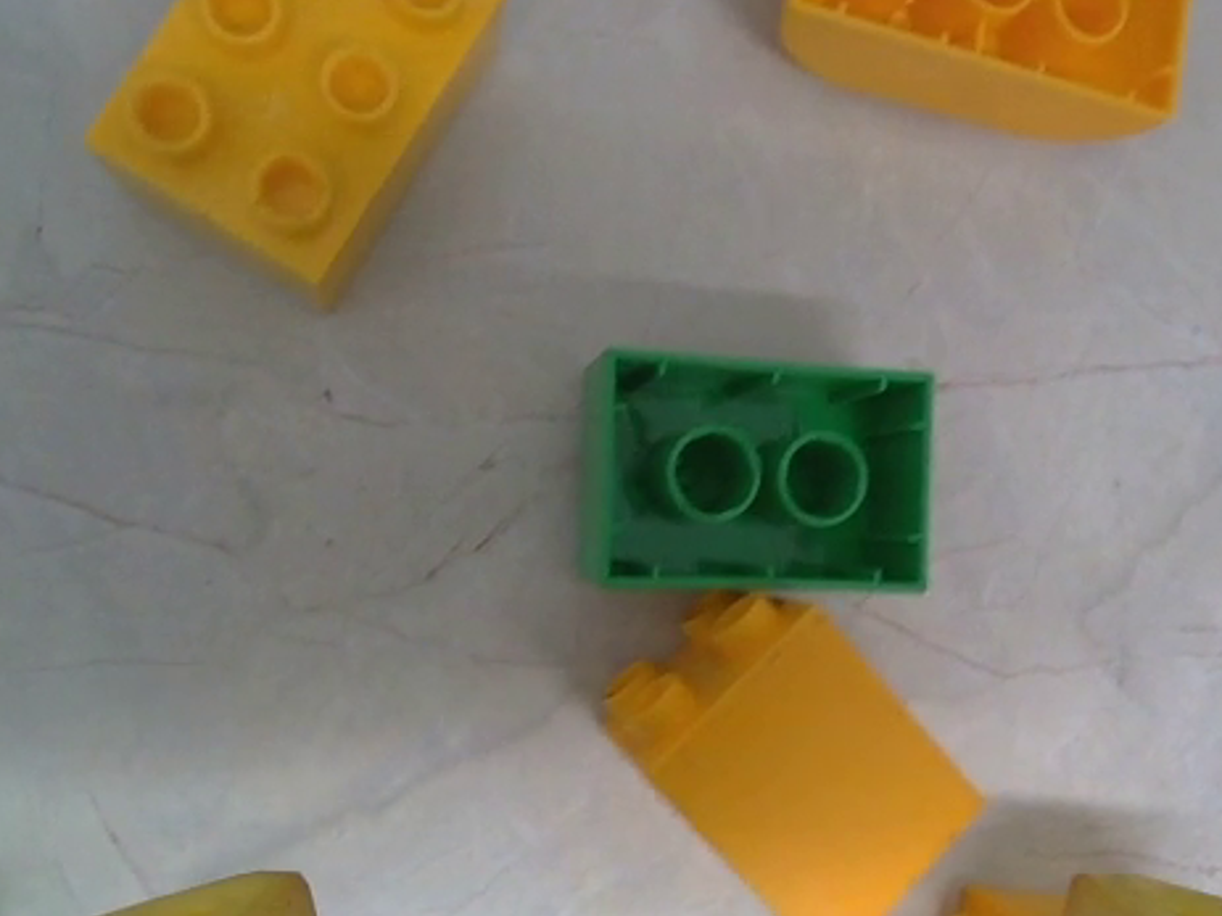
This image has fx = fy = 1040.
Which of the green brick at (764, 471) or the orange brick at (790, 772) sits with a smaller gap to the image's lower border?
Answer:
the orange brick
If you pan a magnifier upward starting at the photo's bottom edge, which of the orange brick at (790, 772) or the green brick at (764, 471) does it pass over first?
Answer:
the orange brick
